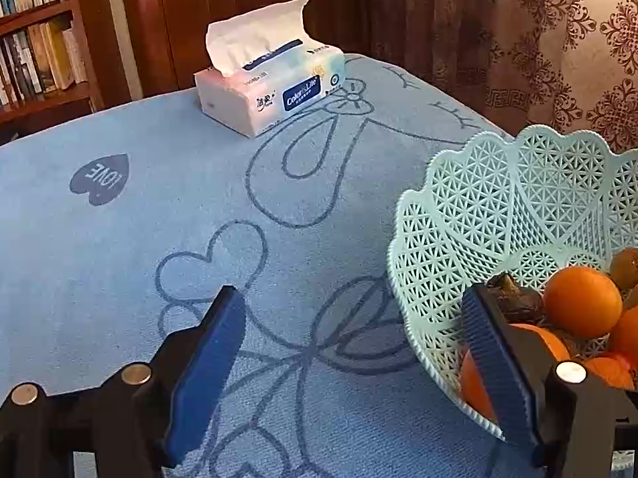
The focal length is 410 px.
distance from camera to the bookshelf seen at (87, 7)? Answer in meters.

0.890 meters

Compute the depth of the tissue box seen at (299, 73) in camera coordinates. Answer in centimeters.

37.4 centimeters

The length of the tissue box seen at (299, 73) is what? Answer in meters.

0.150 meters

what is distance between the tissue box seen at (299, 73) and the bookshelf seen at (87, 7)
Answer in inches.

37.0 inches

